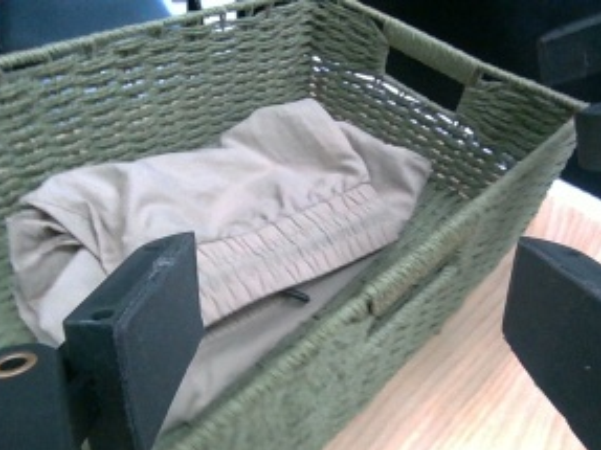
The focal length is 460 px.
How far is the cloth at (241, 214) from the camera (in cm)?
32.0
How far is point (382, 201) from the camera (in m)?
0.333
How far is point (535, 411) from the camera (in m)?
0.274
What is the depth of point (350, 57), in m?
0.410
